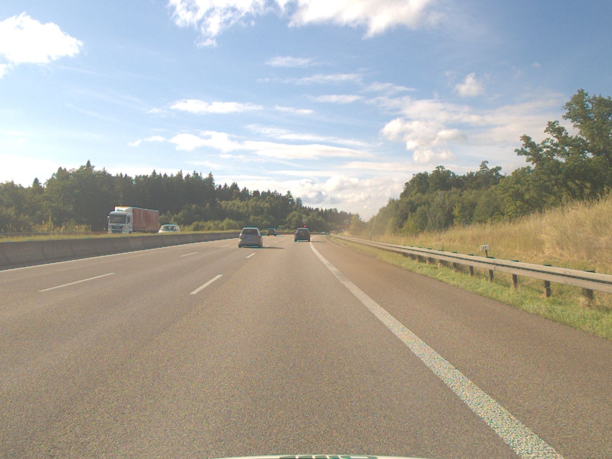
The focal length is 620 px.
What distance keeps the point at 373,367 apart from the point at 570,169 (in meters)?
58.4

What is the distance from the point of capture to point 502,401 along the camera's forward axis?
18.2 feet

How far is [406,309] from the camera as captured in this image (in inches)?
463

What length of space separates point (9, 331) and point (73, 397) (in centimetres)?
404

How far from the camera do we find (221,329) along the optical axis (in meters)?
9.32

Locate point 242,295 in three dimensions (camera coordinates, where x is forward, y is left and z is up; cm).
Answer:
(1397, 144, -142)

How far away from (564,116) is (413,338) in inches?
2543

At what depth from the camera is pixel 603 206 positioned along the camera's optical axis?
66.3ft

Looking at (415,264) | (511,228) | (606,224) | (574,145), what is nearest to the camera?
(606,224)

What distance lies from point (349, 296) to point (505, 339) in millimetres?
5503

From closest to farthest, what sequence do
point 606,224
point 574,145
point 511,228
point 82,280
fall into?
point 82,280, point 606,224, point 511,228, point 574,145

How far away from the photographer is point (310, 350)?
7.75 m

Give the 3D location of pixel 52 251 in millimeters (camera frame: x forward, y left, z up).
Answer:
(27654, 11396, -925)

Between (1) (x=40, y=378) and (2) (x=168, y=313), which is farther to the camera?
(2) (x=168, y=313)

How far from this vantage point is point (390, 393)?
5.75 meters

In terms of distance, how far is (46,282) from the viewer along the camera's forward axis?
53.5ft

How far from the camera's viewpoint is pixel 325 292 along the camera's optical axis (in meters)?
14.8

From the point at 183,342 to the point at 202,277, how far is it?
10.9 metres

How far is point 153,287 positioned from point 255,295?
3.06m

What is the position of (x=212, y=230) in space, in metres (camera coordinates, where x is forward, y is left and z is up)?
(79.59, 12.07, -0.19)

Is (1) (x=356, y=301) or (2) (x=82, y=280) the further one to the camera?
(2) (x=82, y=280)

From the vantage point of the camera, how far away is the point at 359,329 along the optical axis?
9.49 metres

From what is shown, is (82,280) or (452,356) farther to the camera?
(82,280)
